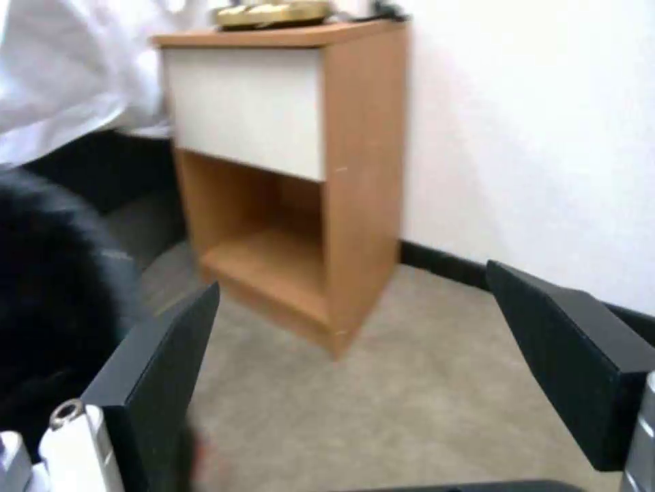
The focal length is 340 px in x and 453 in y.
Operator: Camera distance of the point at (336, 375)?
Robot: 622 millimetres
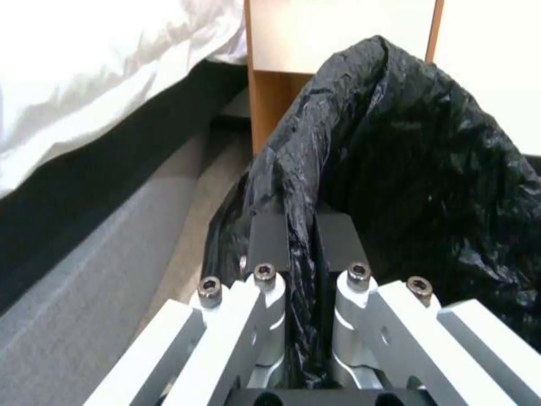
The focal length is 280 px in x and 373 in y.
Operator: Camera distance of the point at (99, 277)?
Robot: 428 millimetres
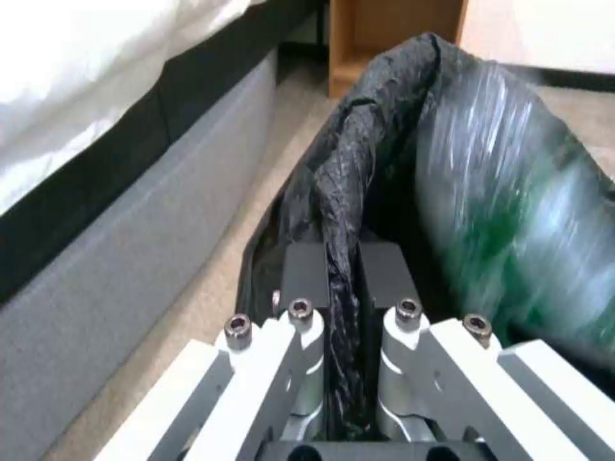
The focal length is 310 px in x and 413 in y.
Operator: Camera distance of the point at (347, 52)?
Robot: 1203 millimetres
